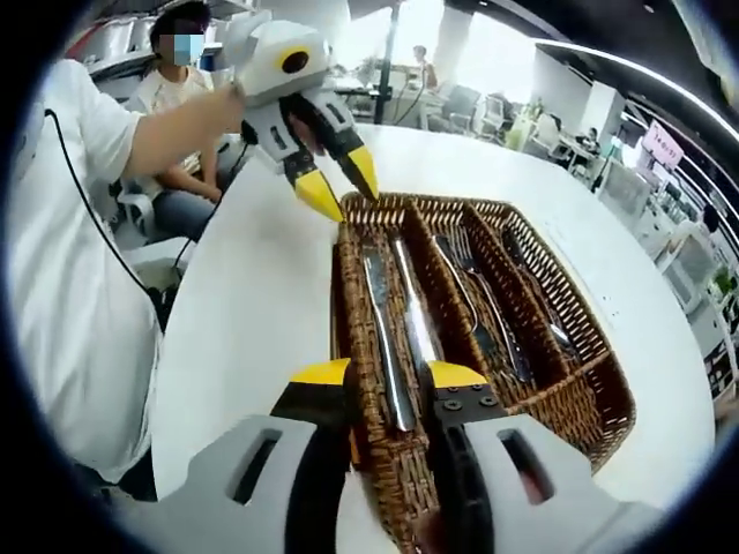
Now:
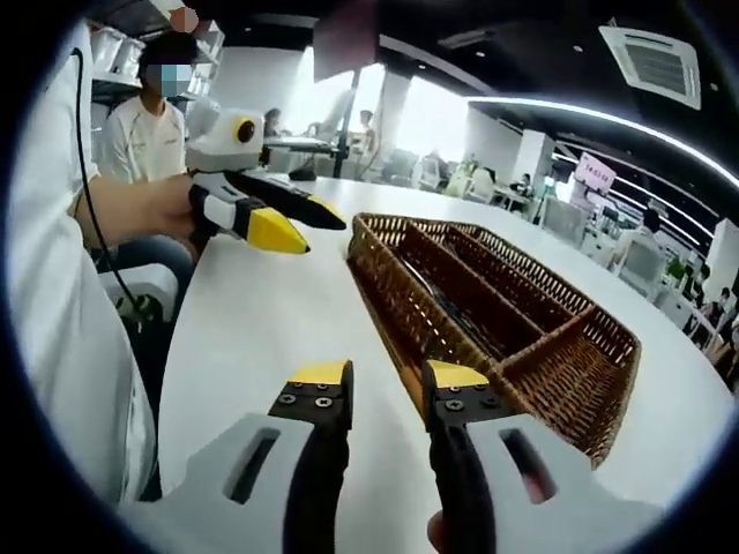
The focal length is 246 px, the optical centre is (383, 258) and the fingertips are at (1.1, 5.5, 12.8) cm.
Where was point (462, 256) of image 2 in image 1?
[473, 250]
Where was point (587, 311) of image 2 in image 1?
[594, 362]
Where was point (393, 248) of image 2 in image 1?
[392, 231]
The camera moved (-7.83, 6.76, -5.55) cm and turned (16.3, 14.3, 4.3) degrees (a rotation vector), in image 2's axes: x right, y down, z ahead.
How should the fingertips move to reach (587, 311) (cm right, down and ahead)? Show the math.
In image 1: (594, 362)
Lens distortion: too large to triangulate
Depth ≈ 20.8 cm
Right of the camera ≈ 23.9 cm
Down from the camera ≈ 6.1 cm
Offset = (right, down, depth) - fingertips = (23.9, 6.1, 20.8) - (1.1, 5.5, 12.8) = (22.8, 0.6, 8.0) cm
Is that point where the fingertips would close? no
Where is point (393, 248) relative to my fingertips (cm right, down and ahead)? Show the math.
In image 1: (392, 231)
Lens distortion: small
With the camera's turn undone = (392, 231) rotated by (-16.3, -14.3, -4.3) degrees = (330, 304)
Shift in x = 330 - 393 = -63 px
Pixels from centre = 330 - 383 = -53 px
Depth = (focal length · move right - pixels from centre · move ahead) / shift = (246 · (-7.83) - (-53) · (-5.55)) / (-63) = (-1926.18 - 294.15) / (-63) = -2220.33 / (-63) = 35.2 cm
Right of the camera = (x - centre x) · depth / focal length = (393 - 383) · 35.2 / 246 = 1.4 cm
Down from the camera = (y - centre y) · depth / focal length = (248 - 258) · 35.2 / 246 = -1.4 cm
Offset = (right, down, depth) - fingertips = (1.4, -1.4, 35.2) - (1.1, 5.5, 12.8) = (0.3, -6.9, 22.4) cm
Is that point where the fingertips would close? no
